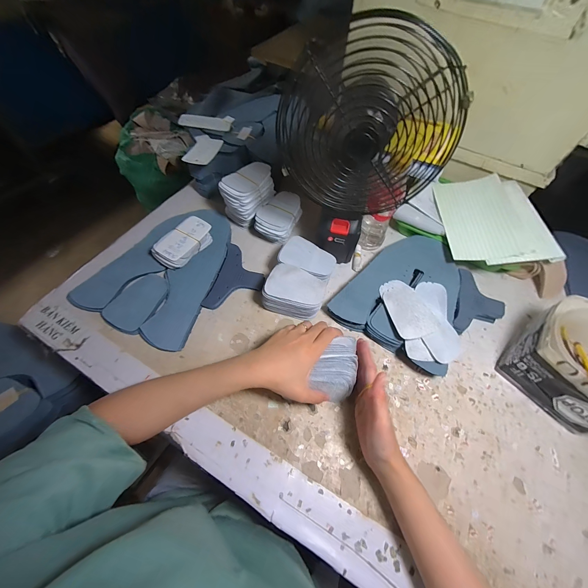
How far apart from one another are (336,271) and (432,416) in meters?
0.28

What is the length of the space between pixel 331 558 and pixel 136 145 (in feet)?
4.31

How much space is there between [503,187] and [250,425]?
0.65 m

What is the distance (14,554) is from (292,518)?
25.5cm

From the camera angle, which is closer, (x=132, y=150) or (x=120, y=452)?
(x=120, y=452)

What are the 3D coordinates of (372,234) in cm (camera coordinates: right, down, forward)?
(15.7, -11.9, 52.8)

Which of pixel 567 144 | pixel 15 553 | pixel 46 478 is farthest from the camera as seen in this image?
pixel 567 144

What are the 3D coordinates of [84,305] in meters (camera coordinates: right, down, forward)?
(-0.350, 0.020, 0.440)

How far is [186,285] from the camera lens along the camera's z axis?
0.47 m

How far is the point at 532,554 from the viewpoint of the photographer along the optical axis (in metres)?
0.31

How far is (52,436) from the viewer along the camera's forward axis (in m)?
0.27

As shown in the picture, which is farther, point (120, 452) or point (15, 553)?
point (120, 452)

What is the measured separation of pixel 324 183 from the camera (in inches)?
13.94

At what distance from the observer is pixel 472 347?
44.5 cm

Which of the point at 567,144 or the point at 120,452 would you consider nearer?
the point at 120,452

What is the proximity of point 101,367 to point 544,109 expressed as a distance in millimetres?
835

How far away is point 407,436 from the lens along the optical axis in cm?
37.0

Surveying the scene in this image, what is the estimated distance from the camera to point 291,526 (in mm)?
315

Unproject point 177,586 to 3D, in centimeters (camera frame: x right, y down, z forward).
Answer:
(-8.6, 21.6, 19.4)

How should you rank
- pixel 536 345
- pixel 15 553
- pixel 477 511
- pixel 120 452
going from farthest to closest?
pixel 536 345
pixel 477 511
pixel 120 452
pixel 15 553

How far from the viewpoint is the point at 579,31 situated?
1.227 feet

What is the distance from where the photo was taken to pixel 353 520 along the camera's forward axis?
0.32 m

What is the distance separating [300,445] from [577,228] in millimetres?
2384
